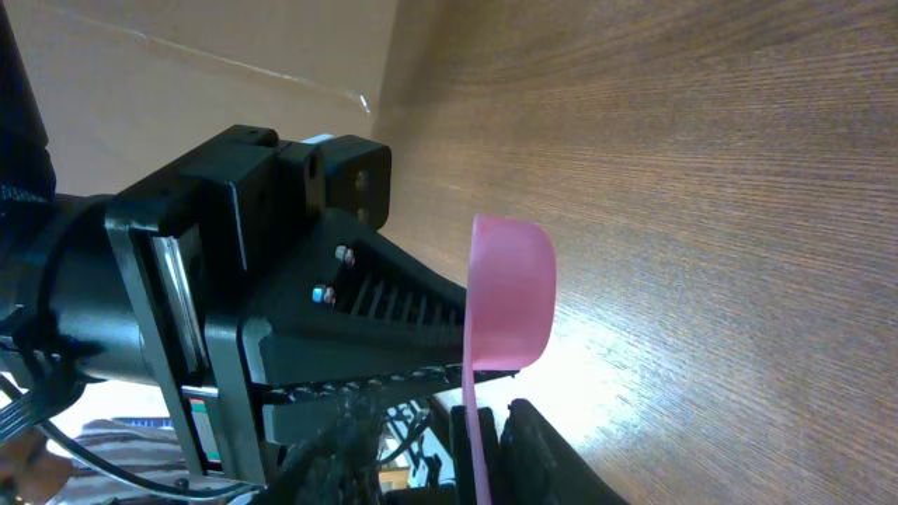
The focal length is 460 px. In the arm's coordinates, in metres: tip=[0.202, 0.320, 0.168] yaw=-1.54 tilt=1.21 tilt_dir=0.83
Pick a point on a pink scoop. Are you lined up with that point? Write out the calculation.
Pink scoop: pixel (512, 278)
Spot straight below the gripper: (854, 405)
Offset right in the image ≈ -0.006 m
Offset up in the image ≈ 0.034 m
Image right, in the arm's axes = (cos(yaw), sin(yaw)) = (cos(-1.54), sin(-1.54)) = (0.031, -1.000)
Image up, in the arm's axes = (-sin(yaw), cos(yaw)) = (1.000, 0.031)
Move = offset right · image right + offset up · image up = -0.006 · (0.031, -1.000) + 0.034 · (1.000, 0.031) = (0.034, 0.007) m
Goal = tip + move = (0.202, 0.320) + (0.034, 0.007) = (0.236, 0.327) m
Distance to move = √(0.034² + 0.007²) = 0.035 m
Lined up (within 0.02 m)? 0.035 ≥ 0.02, so no
